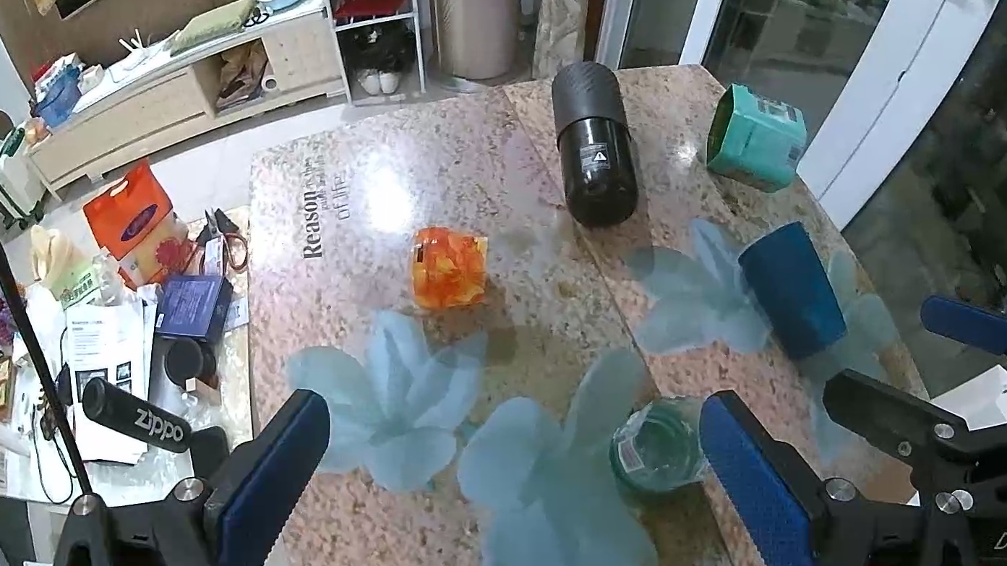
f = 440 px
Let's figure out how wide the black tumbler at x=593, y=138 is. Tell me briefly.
The span of the black tumbler at x=593, y=138 from edge to edge is 66 mm.
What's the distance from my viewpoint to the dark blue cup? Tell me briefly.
The range from the camera to the dark blue cup is 337 mm.
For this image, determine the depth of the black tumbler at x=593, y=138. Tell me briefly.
The black tumbler at x=593, y=138 lies at roughly 385 mm from the camera.
